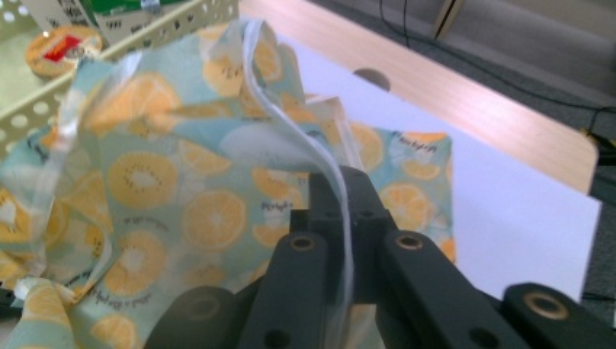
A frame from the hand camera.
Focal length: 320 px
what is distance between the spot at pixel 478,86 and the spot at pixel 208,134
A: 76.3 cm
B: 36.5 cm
B
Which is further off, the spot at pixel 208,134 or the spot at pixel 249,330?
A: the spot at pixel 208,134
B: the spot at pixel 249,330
A
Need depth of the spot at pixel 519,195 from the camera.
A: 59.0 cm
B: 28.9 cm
B
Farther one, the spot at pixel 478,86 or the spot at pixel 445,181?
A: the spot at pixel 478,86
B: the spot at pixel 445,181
A
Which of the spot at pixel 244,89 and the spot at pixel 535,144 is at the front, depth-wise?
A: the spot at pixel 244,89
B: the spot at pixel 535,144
A
